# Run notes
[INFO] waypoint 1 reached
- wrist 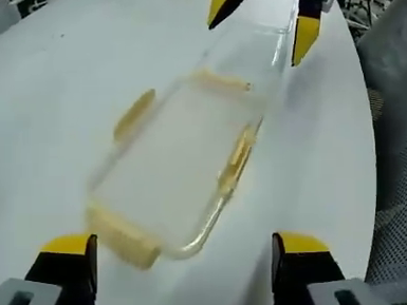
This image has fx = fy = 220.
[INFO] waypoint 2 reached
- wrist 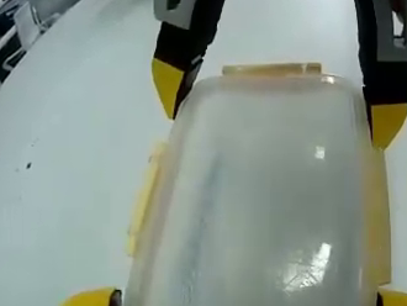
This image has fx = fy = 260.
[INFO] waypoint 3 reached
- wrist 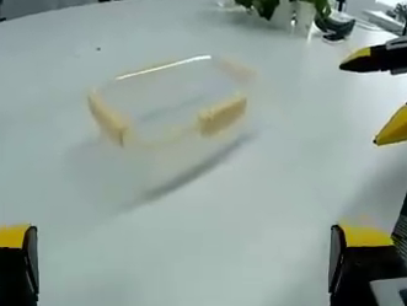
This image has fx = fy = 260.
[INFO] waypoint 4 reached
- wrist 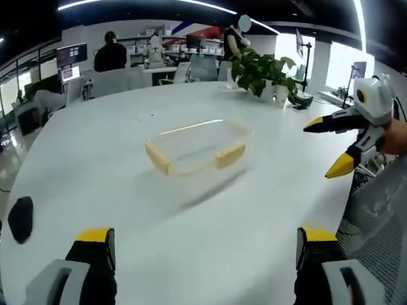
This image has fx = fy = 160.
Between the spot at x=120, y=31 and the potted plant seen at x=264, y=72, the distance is five hundred twenty-nine centimetres.
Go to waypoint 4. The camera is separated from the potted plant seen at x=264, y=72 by sixty-seven centimetres.
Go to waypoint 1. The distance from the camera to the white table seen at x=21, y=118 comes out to twenty-three centimetres.
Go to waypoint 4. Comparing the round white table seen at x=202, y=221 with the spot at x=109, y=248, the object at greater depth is the round white table seen at x=202, y=221.
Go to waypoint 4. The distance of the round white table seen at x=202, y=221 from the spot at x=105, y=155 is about twenty-seven centimetres.
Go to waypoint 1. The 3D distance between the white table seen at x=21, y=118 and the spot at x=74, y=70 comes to eleven centimetres.
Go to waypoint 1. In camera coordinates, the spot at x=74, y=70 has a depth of twenty-eight centimetres.
